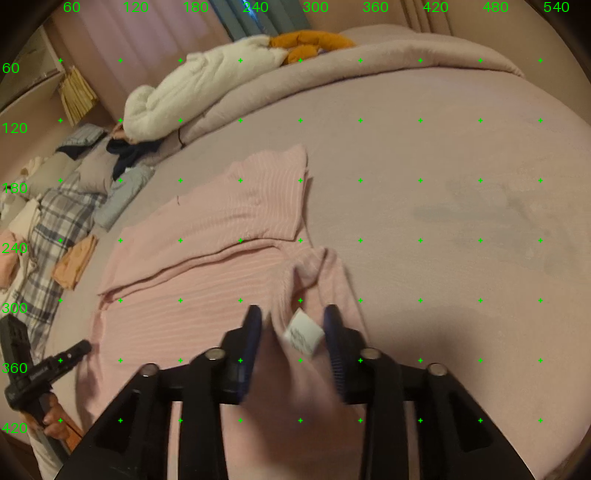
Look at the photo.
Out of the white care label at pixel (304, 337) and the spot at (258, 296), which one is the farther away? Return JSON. {"answer": "spot at (258, 296)"}
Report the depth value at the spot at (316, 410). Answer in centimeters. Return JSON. {"answer_cm": 10.1}
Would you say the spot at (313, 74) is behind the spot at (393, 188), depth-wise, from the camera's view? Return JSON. {"answer": true}
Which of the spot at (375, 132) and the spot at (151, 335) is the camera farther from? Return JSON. {"answer": "spot at (375, 132)"}
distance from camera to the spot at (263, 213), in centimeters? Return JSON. {"answer_cm": 19.5}
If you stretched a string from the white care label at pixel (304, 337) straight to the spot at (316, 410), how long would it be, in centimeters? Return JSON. {"answer_cm": 4.3}
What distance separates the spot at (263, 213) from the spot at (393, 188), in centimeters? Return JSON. {"answer_cm": 11.3}
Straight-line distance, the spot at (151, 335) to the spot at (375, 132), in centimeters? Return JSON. {"answer_cm": 32.0}
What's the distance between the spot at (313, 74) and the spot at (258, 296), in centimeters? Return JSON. {"answer_cm": 47.7}
